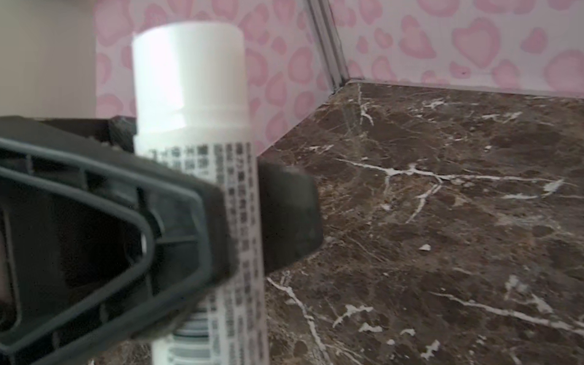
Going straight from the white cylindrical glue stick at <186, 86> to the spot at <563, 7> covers 64.2 centimetres.
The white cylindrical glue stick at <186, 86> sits 7.5 centimetres from the camera.
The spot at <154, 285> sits 7.1 centimetres from the camera.
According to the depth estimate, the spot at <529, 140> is 56.4 centimetres from the camera.
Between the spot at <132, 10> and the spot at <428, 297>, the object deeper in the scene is the spot at <132, 10>.
